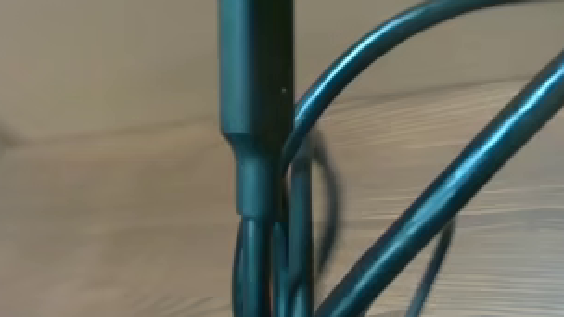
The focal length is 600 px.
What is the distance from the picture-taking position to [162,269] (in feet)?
2.435

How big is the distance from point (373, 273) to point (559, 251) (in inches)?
19.13

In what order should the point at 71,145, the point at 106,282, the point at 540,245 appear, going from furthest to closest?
1. the point at 71,145
2. the point at 106,282
3. the point at 540,245

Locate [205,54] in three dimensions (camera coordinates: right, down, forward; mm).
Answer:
(-93, -127, 738)

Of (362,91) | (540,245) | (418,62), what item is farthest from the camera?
(362,91)

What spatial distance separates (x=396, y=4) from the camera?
590 millimetres

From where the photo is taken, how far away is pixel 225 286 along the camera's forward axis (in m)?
0.676

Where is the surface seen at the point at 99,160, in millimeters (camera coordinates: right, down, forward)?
(-285, 3, 951)

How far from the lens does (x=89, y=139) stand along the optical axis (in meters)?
0.996

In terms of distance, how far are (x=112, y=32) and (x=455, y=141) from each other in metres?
0.436

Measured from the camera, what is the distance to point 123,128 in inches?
37.58

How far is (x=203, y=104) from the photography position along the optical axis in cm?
83.3

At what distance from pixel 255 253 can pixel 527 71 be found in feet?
1.955

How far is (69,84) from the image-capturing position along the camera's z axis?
0.887 m

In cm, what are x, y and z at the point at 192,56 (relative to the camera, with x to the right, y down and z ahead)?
(-11.1, -12.6, 74.8)

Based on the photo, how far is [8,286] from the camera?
0.888 metres

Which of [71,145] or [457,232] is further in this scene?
[71,145]

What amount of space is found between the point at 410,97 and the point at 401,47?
7.4cm

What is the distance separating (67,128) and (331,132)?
1.650 ft

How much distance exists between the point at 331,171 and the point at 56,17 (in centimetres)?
39.3

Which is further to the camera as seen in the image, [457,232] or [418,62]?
[418,62]

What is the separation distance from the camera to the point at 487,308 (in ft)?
1.683

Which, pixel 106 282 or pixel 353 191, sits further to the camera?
pixel 106 282
